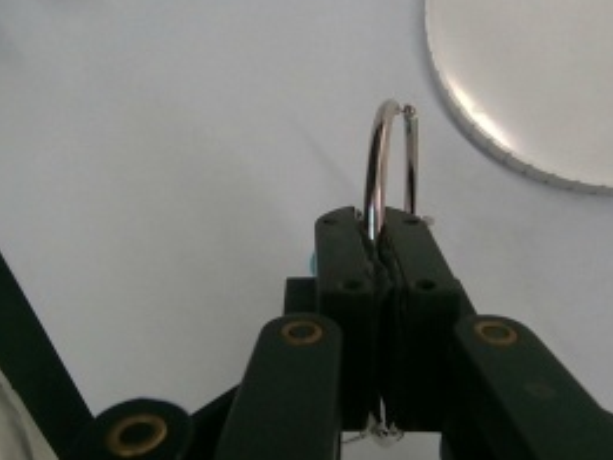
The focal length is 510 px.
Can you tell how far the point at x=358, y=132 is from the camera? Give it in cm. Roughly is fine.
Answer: The camera is 25 centimeters from the point at x=358, y=132.
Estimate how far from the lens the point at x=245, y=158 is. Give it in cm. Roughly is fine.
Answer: The point at x=245, y=158 sits about 27 centimeters away.
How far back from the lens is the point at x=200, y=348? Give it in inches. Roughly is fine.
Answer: Estimated at 10 inches.
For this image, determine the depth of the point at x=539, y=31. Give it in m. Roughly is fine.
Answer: About 0.22 meters.
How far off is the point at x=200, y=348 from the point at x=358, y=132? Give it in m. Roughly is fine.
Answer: The distance is about 0.14 meters.
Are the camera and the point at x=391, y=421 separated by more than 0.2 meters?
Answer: Nope.
